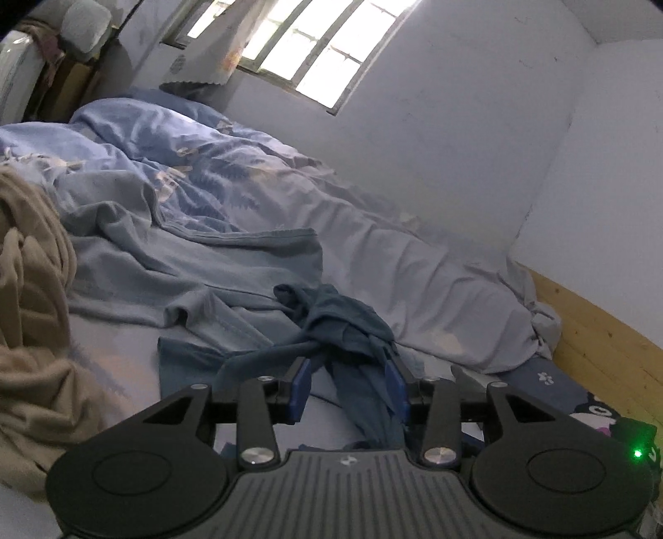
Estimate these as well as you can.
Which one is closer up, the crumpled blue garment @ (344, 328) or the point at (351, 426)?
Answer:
Of the crumpled blue garment @ (344, 328) and the point at (351, 426), the shallower in depth is the point at (351, 426).
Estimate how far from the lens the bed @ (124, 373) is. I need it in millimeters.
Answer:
The bed @ (124, 373) is at a depth of 196 mm.
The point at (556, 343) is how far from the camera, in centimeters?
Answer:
In camera coordinates, the point at (556, 343) has a depth of 93.8 cm.
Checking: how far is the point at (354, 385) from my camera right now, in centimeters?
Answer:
The distance between the lens and the point at (354, 385) is 34.5 cm.
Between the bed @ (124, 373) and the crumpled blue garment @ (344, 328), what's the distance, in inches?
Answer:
The vector from the bed @ (124, 373) to the crumpled blue garment @ (344, 328) has a length of 9.8 in.
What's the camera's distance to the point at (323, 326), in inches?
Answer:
The point at (323, 326) is at a depth of 14.5 in.
